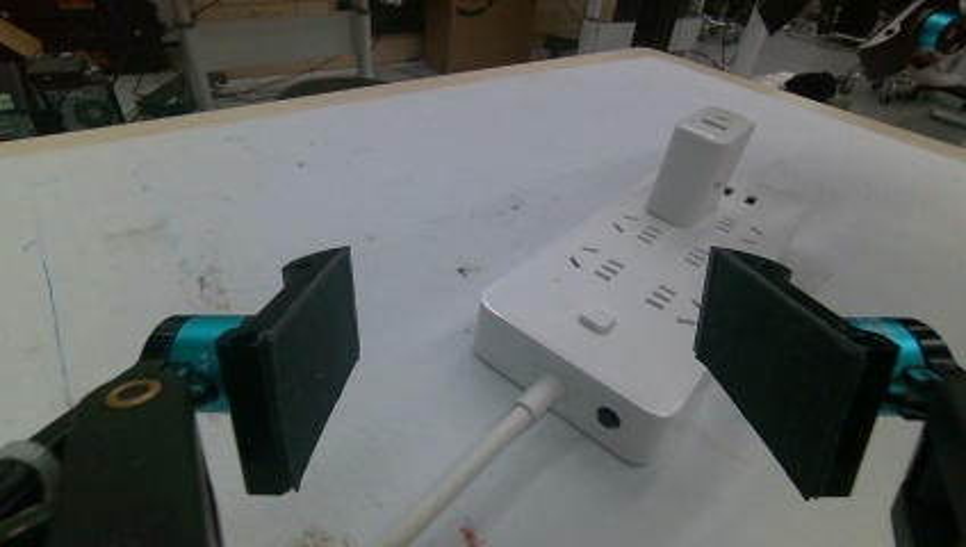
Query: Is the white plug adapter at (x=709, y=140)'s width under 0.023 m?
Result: no
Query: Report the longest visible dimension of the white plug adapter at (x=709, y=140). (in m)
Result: 0.062 m
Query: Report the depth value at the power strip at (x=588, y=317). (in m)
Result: 0.193 m
